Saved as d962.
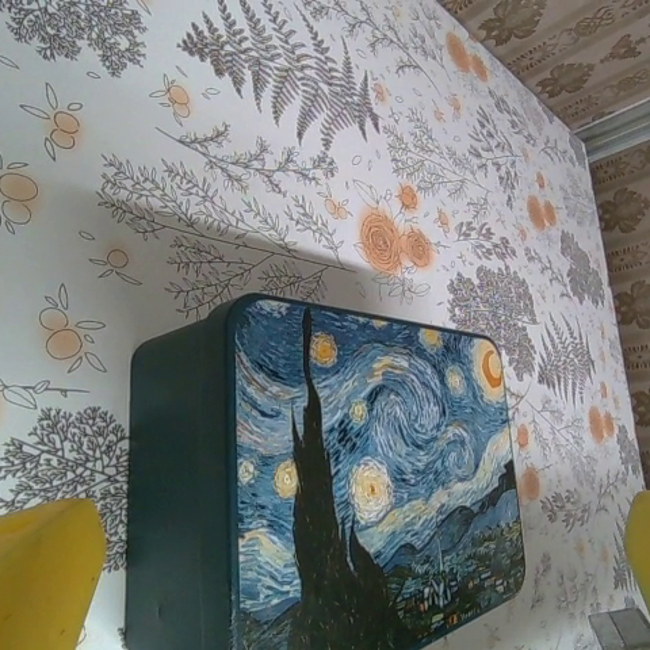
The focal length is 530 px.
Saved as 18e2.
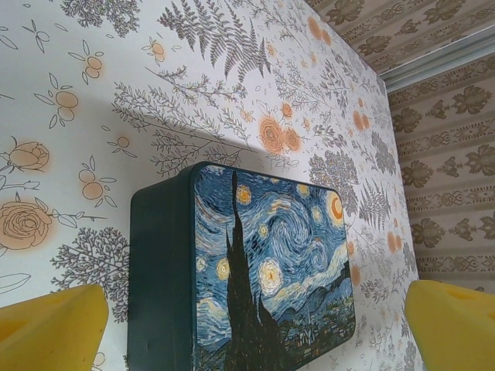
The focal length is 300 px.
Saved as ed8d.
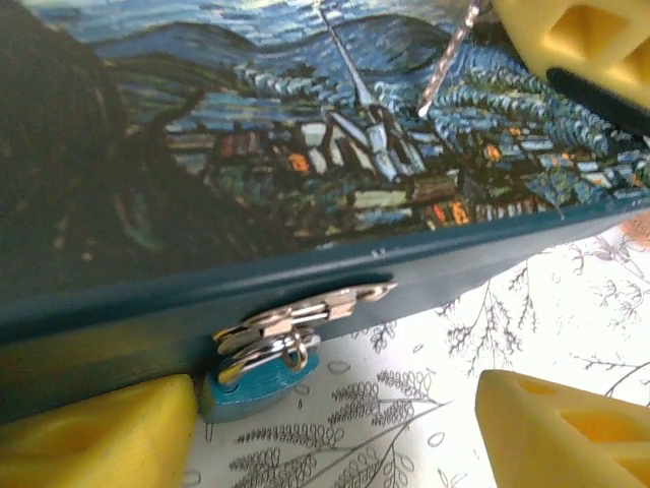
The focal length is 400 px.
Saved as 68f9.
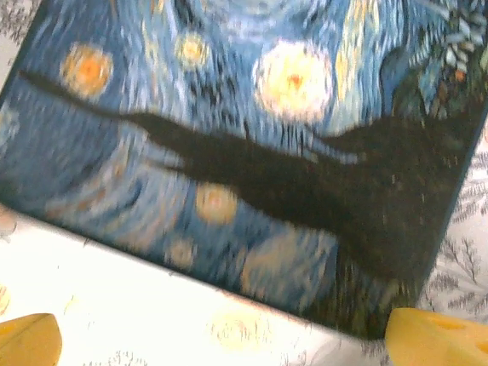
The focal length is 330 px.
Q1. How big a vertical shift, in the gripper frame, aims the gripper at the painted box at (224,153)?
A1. 0.045m up in the wrist view.

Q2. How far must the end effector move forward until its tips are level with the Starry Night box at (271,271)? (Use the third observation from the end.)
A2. 0.081m.

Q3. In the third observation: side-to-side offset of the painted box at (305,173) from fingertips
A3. Maybe 0.005m left.

